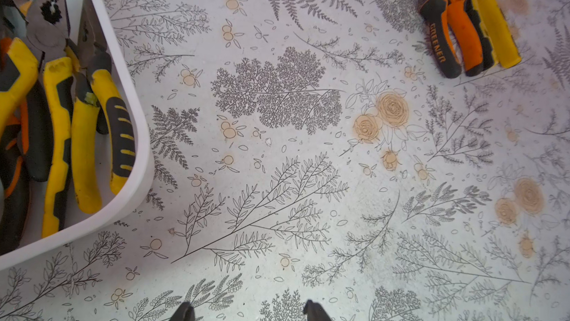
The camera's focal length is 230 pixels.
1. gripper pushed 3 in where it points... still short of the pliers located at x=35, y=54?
Yes.
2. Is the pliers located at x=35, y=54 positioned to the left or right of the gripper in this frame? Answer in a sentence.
To center on the pliers located at x=35, y=54, the arm must translate left.
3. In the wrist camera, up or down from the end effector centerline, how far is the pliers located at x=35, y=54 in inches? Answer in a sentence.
Measured in the wrist cam image, the pliers located at x=35, y=54's vertical distance from the end effector's aim line is 3.5 in up.
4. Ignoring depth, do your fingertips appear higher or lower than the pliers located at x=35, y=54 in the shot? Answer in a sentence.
The fingertips are lower in the shot.
